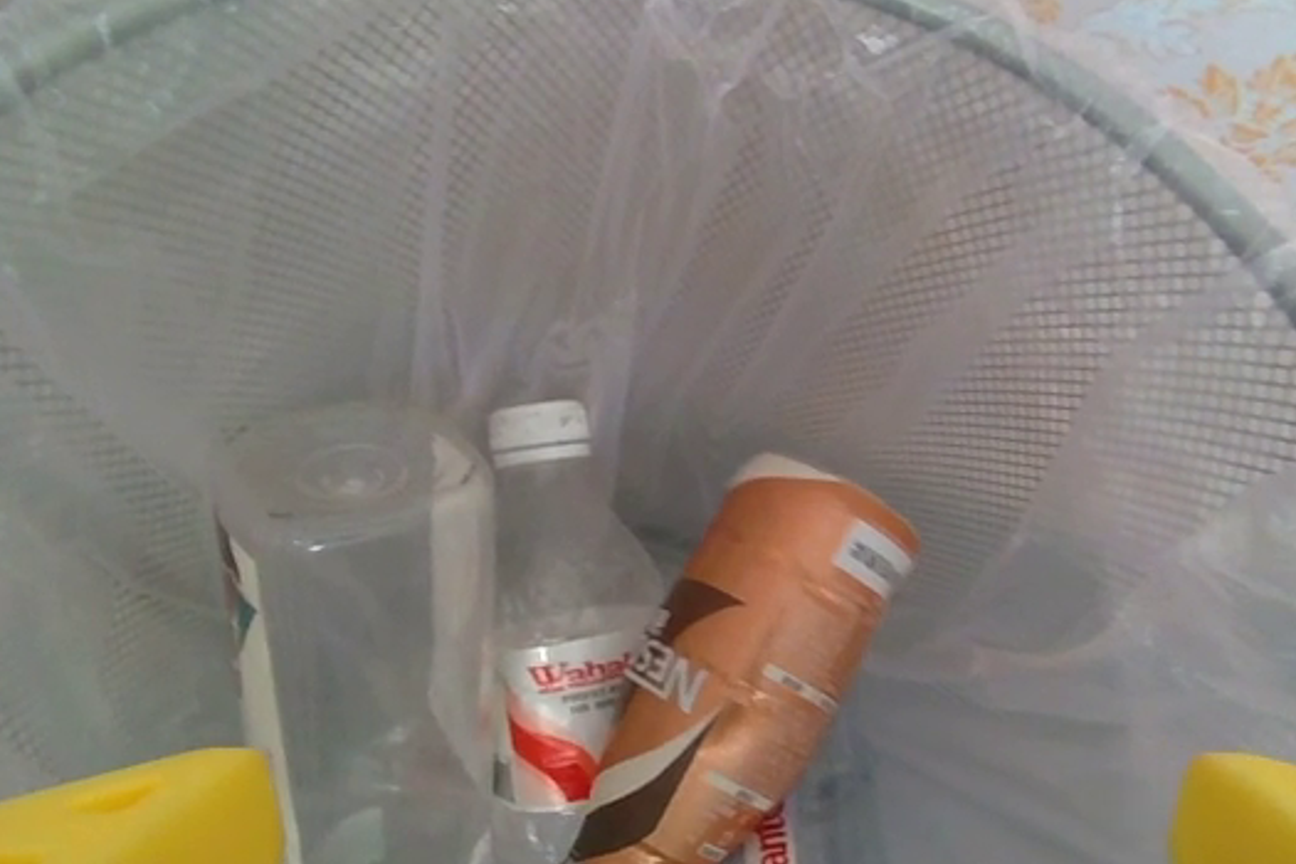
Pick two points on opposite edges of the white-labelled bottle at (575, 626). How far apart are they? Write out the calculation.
Physical size ≈ 12.7 cm
Edges: (574, 401), (577, 828)
Apparent size = √((577 - 574)² + (828 - 401)²) = 427 px
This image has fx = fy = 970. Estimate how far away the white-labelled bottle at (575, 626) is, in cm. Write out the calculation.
Distance from the camera = focal length × physical size / apparent size = 970 × 12.7 / 427 = 28.9 cm
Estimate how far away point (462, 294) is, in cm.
25.5
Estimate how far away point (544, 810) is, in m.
0.281
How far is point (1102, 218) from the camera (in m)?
0.193
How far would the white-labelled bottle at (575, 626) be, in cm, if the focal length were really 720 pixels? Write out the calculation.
Distance from the camera = focal length × physical size / apparent size = 720 × 12.7 / 427 = 21.4 cm
